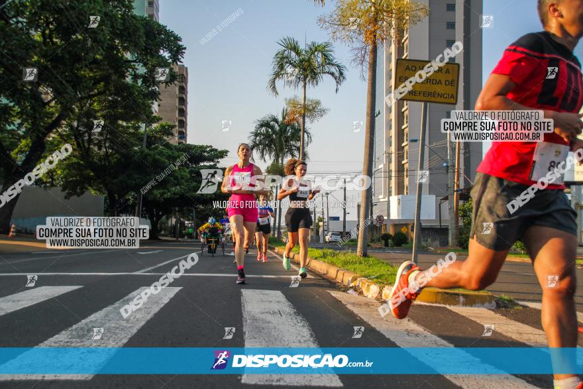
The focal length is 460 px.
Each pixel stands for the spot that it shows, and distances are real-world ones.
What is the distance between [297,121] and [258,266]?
15.1 m

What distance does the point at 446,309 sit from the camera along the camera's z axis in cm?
522

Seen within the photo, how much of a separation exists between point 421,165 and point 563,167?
4.64 metres

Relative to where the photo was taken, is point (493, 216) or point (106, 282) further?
point (106, 282)

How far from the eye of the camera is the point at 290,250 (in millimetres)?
8609

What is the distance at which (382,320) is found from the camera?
444cm

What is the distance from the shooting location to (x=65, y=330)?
140 inches

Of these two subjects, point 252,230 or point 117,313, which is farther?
point 252,230

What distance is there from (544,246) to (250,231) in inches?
204

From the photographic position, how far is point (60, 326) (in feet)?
12.1

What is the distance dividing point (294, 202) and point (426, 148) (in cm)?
4544

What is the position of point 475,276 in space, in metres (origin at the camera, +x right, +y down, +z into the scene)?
(1.05, 0.47, 2.64)

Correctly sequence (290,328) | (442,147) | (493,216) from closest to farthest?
(493,216) < (290,328) < (442,147)

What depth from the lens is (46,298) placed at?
494 centimetres

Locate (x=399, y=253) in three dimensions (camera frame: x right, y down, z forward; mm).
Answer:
(4467, 2432, 19016)

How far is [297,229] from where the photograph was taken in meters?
8.14

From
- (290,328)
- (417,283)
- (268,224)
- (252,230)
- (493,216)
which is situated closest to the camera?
(493,216)

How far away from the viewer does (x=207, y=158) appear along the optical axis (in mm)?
46969

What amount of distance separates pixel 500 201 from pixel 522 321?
2.84 m

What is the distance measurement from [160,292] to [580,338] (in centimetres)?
437

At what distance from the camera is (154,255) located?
547 inches

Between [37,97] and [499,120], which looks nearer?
[499,120]

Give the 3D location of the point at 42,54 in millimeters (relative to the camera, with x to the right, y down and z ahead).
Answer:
(-8918, -4998, 16484)
